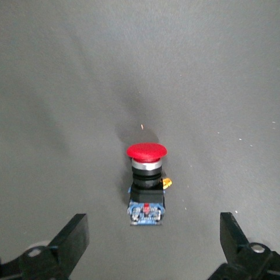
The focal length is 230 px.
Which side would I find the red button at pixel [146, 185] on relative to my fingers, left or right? Hmm, left.
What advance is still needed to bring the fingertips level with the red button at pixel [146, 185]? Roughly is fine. That'd be 0.05 meters.
